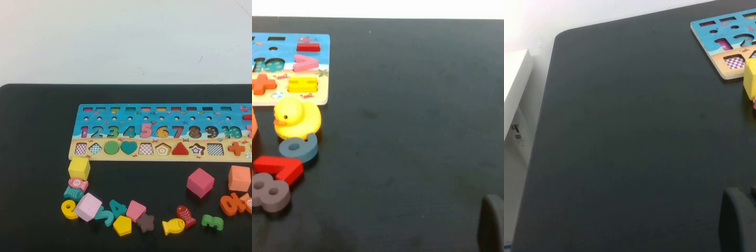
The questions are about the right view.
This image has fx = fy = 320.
Question: How far from the surface at (609, 21) is the surface at (565, 112) in inches? Leave out the unit.
Answer: 11.9

Question: Range to the surface at (609, 21) in inches? Leave out the unit.
Answer: 25.1

Question: Can you tell how far the surface at (598, 152) is from the camera in inches? Leave out the unit.
Answer: 13.3

Question: Depth of the surface at (664, 186) from the viewer in inches? Leave out the unit.
Answer: 11.4

Question: Which one's nearer, the surface at (624, 40) or the surface at (595, 186)?
Answer: surface at (595, 186)

Question: Camera distance of the surface at (712, 140) in inches? Leave out the unit.
Answer: 12.9

Question: What depth does the camera see the surface at (565, 112) at in inches? Leave out the unit.
Answer: 16.0

